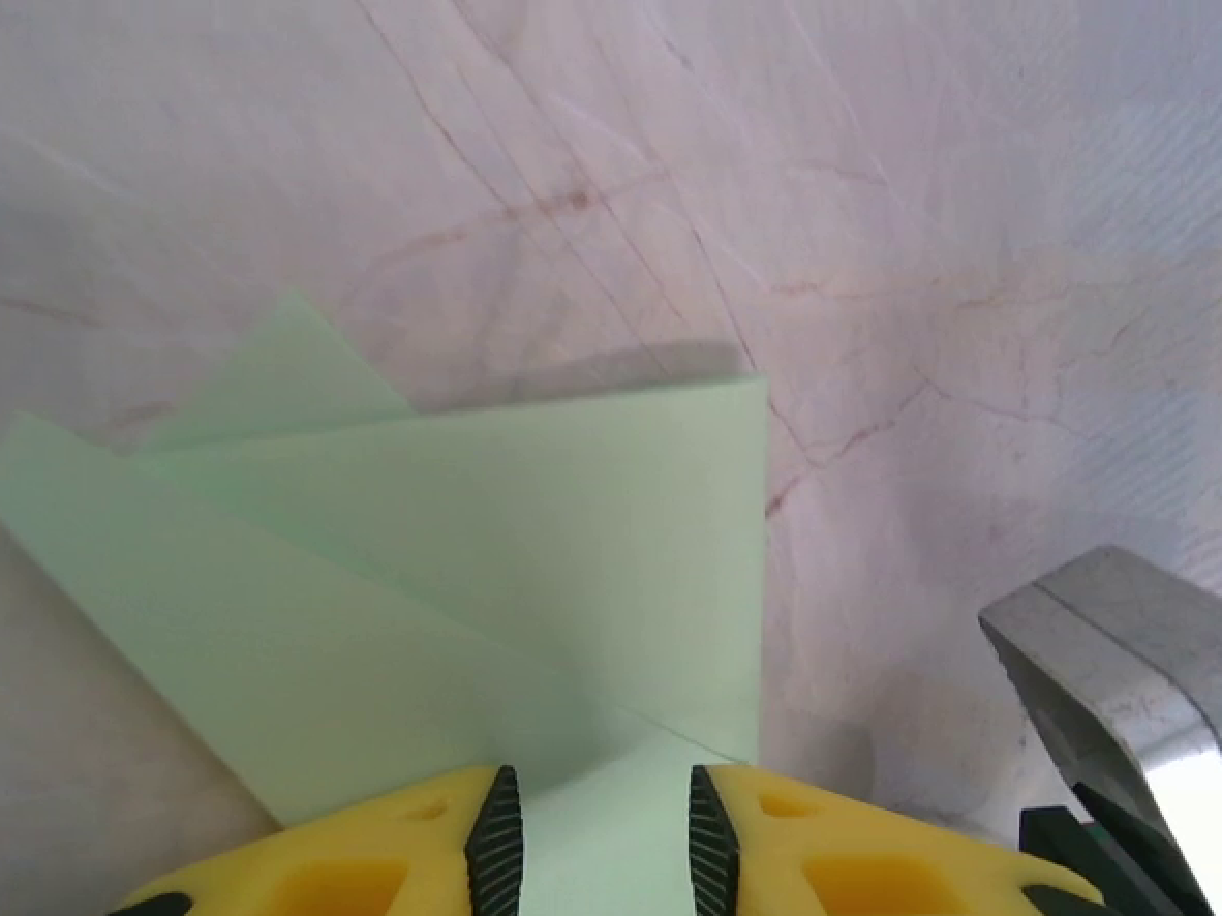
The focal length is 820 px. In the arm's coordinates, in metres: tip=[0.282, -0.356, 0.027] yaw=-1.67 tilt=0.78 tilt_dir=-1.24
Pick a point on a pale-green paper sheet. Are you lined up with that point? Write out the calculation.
Pale-green paper sheet: pixel (255, 563)
Spot straight below the gripper: (552, 778)
Offset right in the image ≈ -0.033 m
Offset up in the image ≈ 0.033 m
Image right, in the arm's axes = (cos(yaw), sin(yaw)) = (cos(-1.67), sin(-1.67)) = (-0.099, -0.995)
Image up, in the arm's axes = (-sin(yaw), cos(yaw)) = (0.995, -0.099)
Move = offset right × image right + offset up × image up = -0.033 × (-0.099, -0.995) + 0.033 × (0.995, -0.099) = (0.036, 0.030) m
Target = tip + move = (0.282, -0.356) + (0.036, 0.030) = (0.318, -0.326) m
Distance to move = √(0.036² + 0.030²) = 0.047 m
Lined up (within 0.02 m)? 0.047 ≥ 0.02, so no
